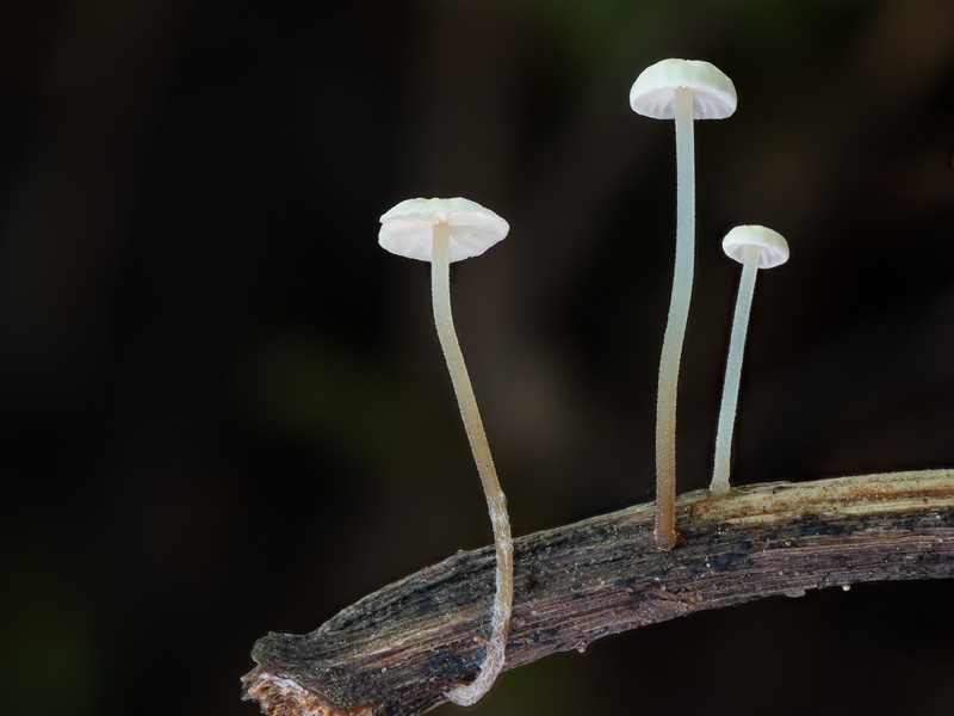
Q: At what distance from the camera does the mushroom cap at [431, 213] appear?
[1] 8 cm [2] 4 cm [3] 5 cm [4] 2 cm
A: 3
Q: Give the depth of the white mushroom at [444, 248] relative to the camera.
[1] 11 cm [2] 42 cm [3] 21 cm [4] 5 cm
A: 4
Q: What's the straight distance from the tallest mushroom at [683, 106] over to the mushroom cap at [431, 213]? Roughly is fine.
A: 1 cm
